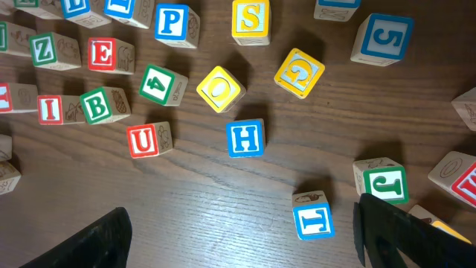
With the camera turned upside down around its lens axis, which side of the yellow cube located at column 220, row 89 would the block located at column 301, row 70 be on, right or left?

left

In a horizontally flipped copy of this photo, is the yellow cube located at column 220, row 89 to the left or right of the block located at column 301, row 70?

right

